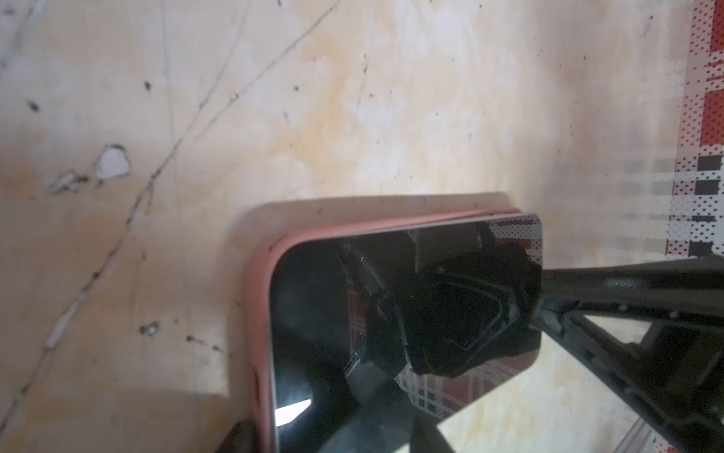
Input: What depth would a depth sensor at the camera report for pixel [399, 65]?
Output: 0.127 m.
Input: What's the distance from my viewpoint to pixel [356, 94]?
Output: 0.114 m.
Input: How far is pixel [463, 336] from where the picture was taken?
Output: 0.133 m.
